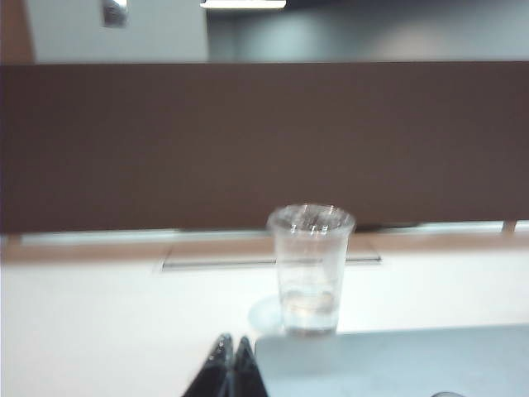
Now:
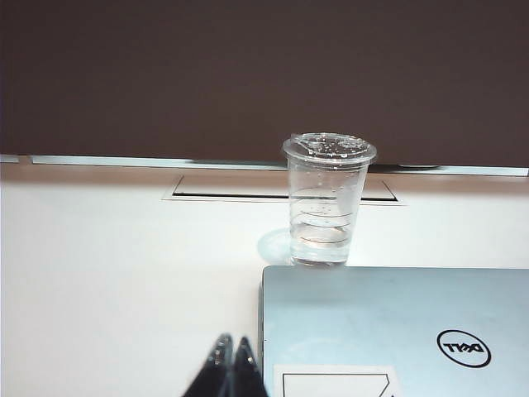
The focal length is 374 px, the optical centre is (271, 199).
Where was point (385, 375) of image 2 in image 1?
out of view
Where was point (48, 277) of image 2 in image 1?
[37, 363]
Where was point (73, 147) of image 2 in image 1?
[61, 224]
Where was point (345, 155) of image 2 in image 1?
[326, 227]
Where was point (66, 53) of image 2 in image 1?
[58, 136]
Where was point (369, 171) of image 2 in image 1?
[352, 235]
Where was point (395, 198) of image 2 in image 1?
[380, 258]
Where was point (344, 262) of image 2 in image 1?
[334, 327]
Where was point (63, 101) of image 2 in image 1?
[53, 181]
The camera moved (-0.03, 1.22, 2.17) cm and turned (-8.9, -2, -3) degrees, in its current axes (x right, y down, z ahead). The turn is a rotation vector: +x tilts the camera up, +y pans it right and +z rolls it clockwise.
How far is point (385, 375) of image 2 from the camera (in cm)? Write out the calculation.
Same point in image 1: out of view, so can't triangulate
Depth by eye ≈ 27.8 cm
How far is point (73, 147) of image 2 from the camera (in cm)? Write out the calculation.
Same point in image 1: (61, 224)
Lens distortion: small
With the camera's turn undone = (61, 224) rotated by (8.9, 2, 3) degrees = (78, 155)
Parallax in y = 155 − 147 = 8 px, too small to triangulate
Depth by eye ≈ 71.5 cm
